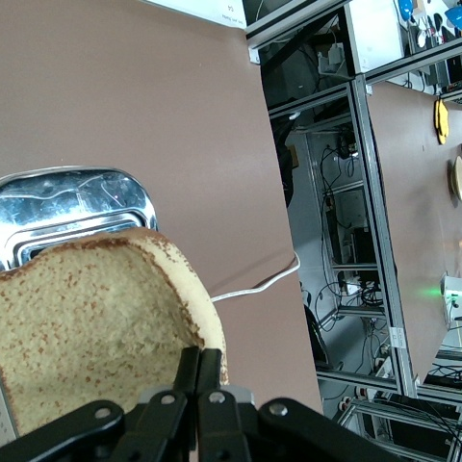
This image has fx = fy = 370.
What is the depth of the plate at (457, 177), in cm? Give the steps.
Real size ≈ 24.9 cm
Opposite edges: (459, 156), (459, 198)
Size in pixels = 198 - 156 = 42 px
Distance = focal length * real size / size in pixels = 370 * 24.9 / 42 = 219.4 cm
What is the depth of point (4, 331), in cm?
19.8
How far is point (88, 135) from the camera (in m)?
0.493
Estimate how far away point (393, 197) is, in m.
1.353
